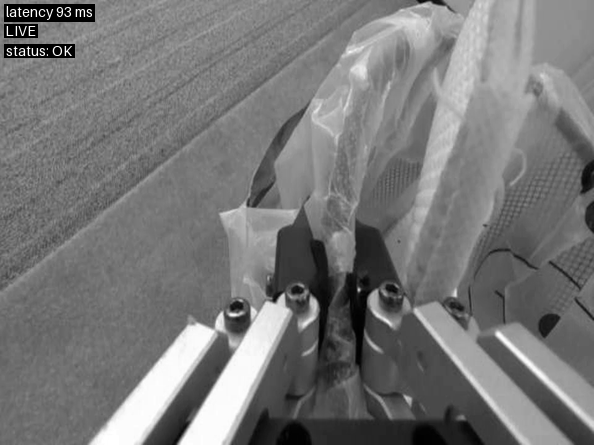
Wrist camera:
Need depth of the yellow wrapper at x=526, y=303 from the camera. 204 millimetres
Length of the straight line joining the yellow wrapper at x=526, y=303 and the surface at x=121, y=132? 612 millimetres
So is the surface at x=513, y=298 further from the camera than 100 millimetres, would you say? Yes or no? Yes
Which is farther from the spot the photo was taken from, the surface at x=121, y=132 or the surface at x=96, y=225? The surface at x=121, y=132
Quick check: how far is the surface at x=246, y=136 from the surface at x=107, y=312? 350 millimetres
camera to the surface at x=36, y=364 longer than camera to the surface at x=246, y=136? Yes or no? No
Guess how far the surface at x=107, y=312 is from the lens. 426 millimetres
